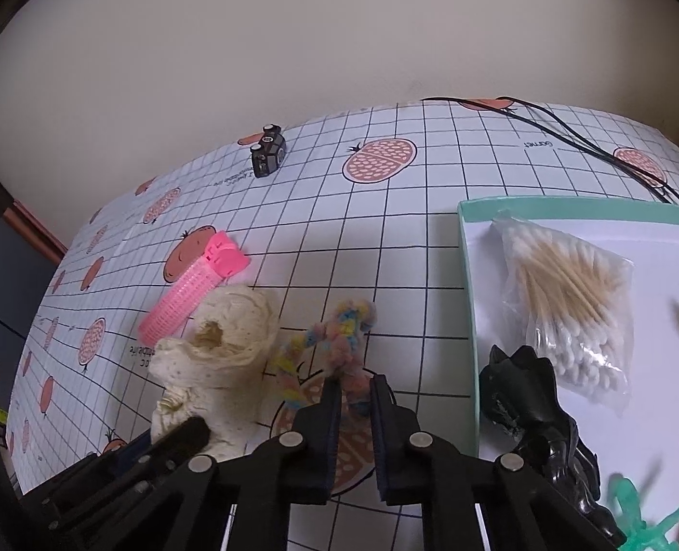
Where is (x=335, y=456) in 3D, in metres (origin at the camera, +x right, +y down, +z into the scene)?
(-0.002, 0.052, 0.074)

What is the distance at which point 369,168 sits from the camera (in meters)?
0.242

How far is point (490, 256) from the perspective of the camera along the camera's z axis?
14.2 centimetres

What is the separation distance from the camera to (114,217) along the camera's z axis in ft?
1.551

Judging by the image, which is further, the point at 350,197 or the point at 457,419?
the point at 350,197

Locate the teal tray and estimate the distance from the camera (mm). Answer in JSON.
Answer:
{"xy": [587, 211], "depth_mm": 125}

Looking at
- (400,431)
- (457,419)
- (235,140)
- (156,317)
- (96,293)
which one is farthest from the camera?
(235,140)

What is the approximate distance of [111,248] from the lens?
38.4 cm

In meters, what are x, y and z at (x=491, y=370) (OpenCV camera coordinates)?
(0.058, 0.036, 0.099)

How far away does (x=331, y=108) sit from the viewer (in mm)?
364

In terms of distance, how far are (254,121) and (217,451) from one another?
42.9cm

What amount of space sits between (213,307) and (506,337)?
15.2 cm

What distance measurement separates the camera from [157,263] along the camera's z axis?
28.1 centimetres

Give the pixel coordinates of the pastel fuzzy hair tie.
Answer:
(341, 341)

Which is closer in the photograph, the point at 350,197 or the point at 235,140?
the point at 350,197

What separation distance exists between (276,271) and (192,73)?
0.381 metres

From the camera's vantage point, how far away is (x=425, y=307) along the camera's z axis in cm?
15.3

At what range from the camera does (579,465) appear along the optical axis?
65mm

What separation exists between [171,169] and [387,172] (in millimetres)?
429

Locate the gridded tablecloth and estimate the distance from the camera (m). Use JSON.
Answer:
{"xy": [419, 235], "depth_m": 0.183}
